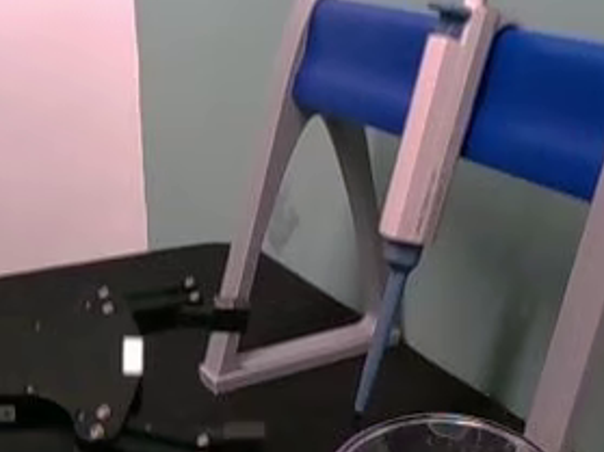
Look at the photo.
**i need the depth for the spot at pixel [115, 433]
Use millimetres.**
345 mm.

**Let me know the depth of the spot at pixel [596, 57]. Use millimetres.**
370 mm.

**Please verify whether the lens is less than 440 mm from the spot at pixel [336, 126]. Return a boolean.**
False

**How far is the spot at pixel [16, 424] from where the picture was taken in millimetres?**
363 mm.

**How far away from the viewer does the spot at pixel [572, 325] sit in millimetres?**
356 mm.

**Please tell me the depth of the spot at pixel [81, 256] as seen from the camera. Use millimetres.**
1123 mm.

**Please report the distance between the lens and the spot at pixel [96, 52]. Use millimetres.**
1053 mm.

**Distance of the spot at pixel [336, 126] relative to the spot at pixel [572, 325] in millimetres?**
283 mm.

